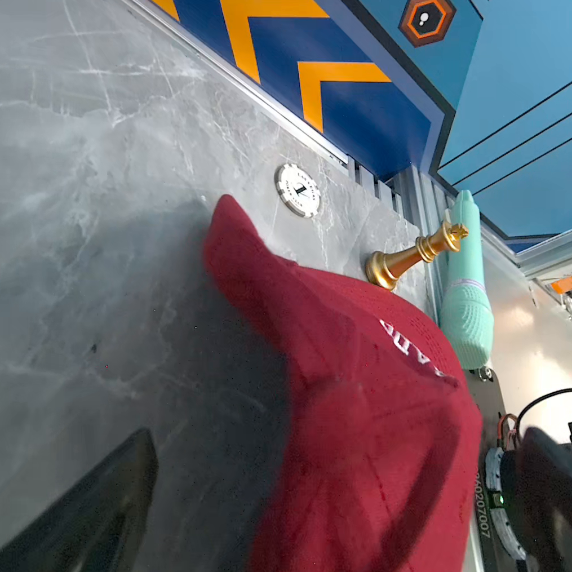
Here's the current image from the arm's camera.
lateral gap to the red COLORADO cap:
right by 6 mm
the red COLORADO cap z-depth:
79 mm
